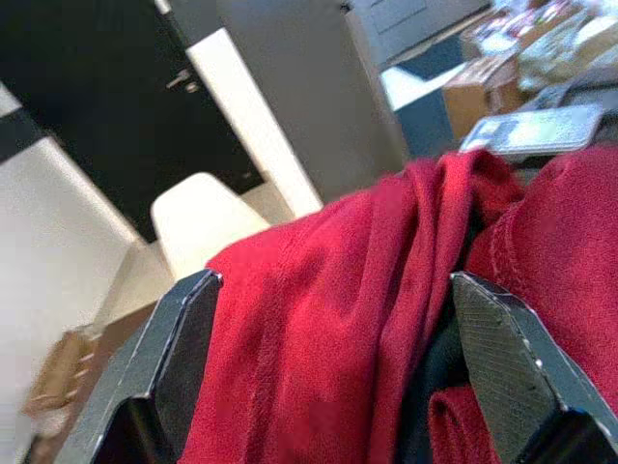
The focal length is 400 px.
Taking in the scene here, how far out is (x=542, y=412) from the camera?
0.228 ft

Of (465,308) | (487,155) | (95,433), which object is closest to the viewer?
(95,433)

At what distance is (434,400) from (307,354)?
4.0 cm

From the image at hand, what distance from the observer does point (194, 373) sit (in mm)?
87

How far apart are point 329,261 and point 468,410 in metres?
0.064

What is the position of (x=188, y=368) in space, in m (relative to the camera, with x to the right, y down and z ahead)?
(-0.025, 0.028, 0.083)

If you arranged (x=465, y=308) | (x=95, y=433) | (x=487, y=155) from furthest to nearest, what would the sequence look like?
(x=487, y=155) > (x=465, y=308) > (x=95, y=433)

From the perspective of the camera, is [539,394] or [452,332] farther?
[452,332]

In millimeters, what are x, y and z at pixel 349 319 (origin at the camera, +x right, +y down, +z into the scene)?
(13, 27, 126)

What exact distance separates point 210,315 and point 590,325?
0.329 feet

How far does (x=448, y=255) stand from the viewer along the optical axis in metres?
0.130

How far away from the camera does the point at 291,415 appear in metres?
0.126

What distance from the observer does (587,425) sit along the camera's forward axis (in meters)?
0.064

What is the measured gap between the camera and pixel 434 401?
0.113 m

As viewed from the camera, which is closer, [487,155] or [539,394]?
[539,394]

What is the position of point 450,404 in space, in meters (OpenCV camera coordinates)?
(0.039, 0.047, 0.109)

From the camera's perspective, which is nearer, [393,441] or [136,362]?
[136,362]

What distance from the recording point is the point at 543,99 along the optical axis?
0.695 metres

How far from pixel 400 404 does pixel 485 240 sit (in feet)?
0.198

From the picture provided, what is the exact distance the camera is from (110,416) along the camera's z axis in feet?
0.206

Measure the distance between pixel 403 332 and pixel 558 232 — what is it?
0.181 ft

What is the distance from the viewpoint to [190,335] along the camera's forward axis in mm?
85
